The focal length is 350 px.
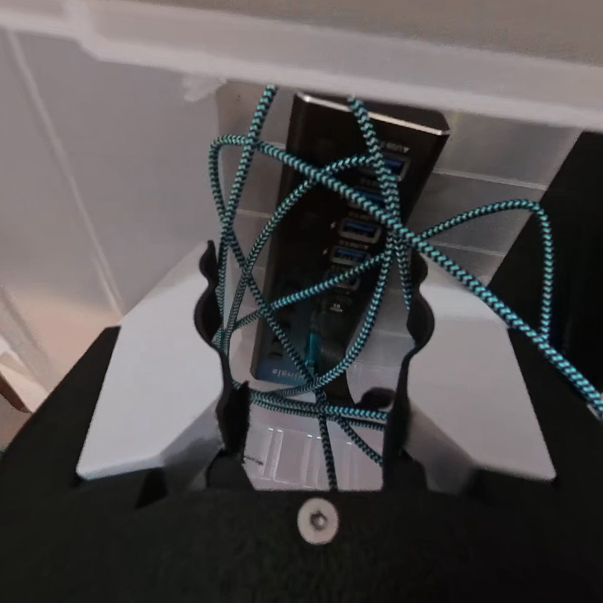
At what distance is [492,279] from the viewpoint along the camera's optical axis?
166 millimetres

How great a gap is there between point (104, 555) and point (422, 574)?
41 millimetres

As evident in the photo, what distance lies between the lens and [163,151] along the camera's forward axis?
0.494 ft

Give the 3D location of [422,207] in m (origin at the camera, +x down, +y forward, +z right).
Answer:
(-0.042, 0.150, 0.054)

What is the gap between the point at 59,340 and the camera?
271 mm

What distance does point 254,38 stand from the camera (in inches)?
4.08

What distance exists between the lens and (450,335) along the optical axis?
87mm

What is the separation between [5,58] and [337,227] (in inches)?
5.63

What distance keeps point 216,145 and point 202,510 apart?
11.4 cm

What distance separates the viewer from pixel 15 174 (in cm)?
17.3

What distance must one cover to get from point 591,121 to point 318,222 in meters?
0.083

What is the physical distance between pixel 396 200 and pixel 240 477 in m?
0.087

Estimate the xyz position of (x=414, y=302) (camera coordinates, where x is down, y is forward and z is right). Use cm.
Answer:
(0.0, 10.3, 3.4)

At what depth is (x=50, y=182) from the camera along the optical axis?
0.566 feet

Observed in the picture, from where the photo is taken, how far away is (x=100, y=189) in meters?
0.170

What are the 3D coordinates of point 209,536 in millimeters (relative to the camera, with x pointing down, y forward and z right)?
(32, 51, -12)

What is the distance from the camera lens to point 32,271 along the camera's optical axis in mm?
224
